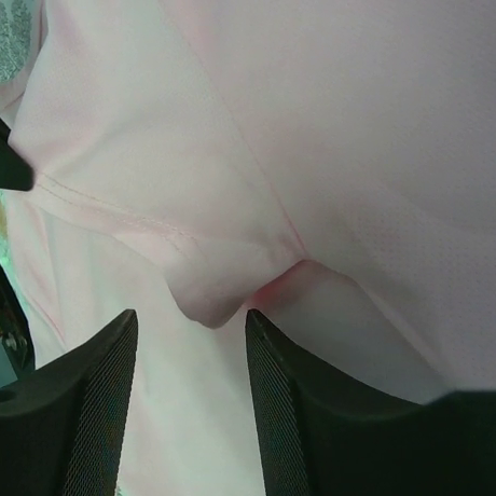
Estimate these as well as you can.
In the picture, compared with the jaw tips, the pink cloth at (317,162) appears higher.
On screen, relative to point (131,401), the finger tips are higher.
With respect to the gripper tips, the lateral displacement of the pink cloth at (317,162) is 3.7 centimetres right.
